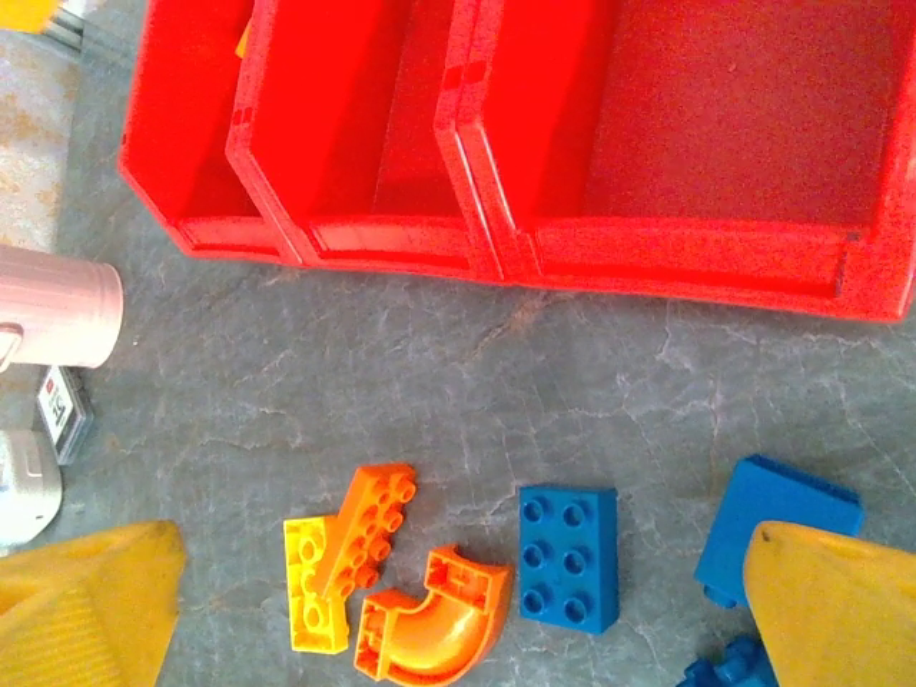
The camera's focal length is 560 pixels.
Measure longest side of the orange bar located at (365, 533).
64 mm.

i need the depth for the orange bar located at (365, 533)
252 mm.

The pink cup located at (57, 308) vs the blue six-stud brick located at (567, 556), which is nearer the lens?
The blue six-stud brick.

